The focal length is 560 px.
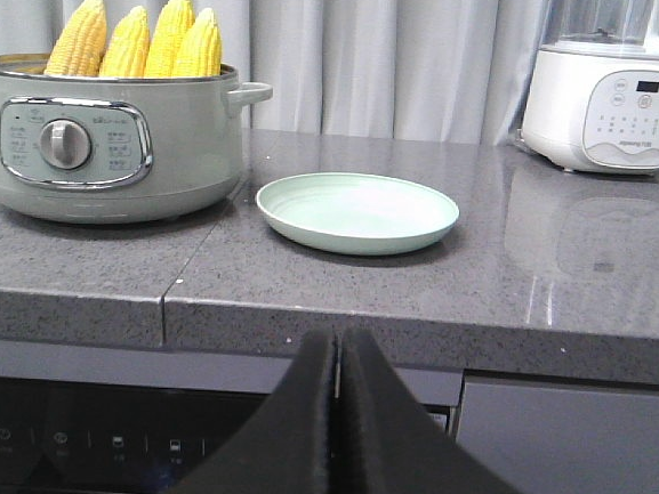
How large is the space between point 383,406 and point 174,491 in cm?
3.3

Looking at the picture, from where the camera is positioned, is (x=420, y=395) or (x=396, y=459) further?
(x=420, y=395)

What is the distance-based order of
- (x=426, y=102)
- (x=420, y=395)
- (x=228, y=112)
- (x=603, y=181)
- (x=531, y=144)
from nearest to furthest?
(x=420, y=395)
(x=228, y=112)
(x=603, y=181)
(x=531, y=144)
(x=426, y=102)

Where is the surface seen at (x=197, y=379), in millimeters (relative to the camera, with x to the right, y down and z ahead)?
(-103, 103, 447)

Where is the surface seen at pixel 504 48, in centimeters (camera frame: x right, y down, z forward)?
(29.4, -33.5, 94.1)

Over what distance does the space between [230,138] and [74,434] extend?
0.960 ft

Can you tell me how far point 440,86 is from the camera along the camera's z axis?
973 millimetres

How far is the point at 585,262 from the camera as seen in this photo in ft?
1.689

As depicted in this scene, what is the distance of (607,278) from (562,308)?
8.2 centimetres

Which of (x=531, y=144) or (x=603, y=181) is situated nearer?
(x=603, y=181)

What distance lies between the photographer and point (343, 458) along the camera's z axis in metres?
0.102

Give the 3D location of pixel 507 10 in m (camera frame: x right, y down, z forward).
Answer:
(0.292, -0.389, 0.916)

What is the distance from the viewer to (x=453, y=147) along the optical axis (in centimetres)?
95.1

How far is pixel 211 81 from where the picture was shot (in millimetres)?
511

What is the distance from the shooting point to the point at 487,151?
3.073 feet

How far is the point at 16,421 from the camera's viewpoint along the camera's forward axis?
0.470m

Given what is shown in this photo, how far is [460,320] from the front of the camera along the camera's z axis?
0.404m

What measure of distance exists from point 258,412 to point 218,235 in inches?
17.73

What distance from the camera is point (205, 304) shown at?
1.343 ft

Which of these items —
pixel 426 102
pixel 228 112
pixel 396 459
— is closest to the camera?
pixel 396 459

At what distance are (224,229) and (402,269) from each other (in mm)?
176

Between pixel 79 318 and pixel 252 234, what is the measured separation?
171 millimetres

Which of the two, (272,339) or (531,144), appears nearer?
(272,339)
